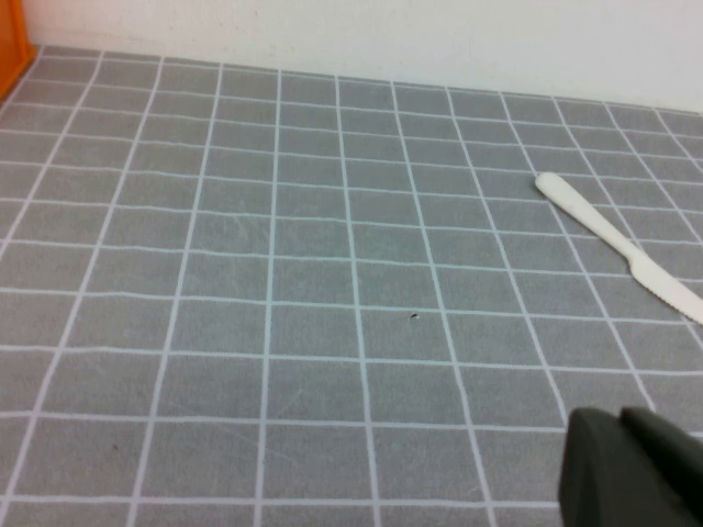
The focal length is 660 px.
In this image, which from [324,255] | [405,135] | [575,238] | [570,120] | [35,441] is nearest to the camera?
[35,441]

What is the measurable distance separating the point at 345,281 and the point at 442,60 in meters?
0.281

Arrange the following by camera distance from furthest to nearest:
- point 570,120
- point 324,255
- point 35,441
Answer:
point 570,120, point 324,255, point 35,441

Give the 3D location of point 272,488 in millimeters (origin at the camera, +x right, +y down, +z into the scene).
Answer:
(-33, 90, 287)

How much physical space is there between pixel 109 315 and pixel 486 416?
0.198 m

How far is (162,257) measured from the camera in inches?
15.04

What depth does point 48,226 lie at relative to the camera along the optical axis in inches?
15.24

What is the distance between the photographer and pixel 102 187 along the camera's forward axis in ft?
1.383

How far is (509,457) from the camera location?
316mm

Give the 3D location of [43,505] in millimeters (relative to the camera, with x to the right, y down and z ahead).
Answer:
(-122, 91, 267)

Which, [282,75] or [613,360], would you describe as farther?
[282,75]

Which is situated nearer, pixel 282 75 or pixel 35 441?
pixel 35 441

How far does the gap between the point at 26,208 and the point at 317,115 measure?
0.227 metres

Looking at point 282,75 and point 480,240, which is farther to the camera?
point 282,75

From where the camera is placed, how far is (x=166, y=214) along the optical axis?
0.410 meters

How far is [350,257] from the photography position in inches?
16.00

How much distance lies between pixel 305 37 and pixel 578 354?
13.68 inches

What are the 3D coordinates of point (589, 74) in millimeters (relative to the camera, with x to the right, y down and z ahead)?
(212, -180, 594)

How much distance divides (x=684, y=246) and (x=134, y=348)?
0.366m

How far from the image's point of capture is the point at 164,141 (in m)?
0.470

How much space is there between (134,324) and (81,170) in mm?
143

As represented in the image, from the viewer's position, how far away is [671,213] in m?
0.492

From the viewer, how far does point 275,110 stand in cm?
52.4
